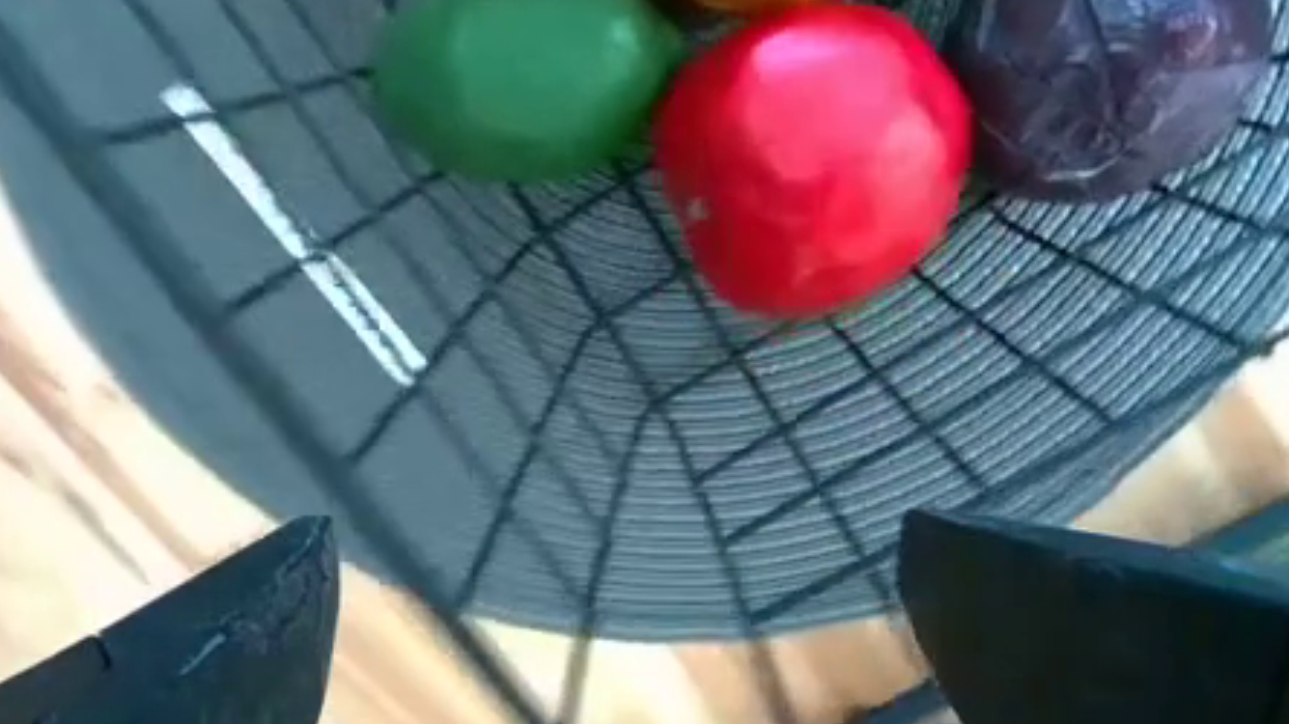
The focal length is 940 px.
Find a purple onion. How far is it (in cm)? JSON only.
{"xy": [1113, 41], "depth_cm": 18.6}
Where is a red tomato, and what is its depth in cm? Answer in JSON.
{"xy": [824, 143], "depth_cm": 18.2}
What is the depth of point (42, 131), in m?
0.25
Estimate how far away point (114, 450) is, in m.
0.28
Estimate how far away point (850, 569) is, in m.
0.28
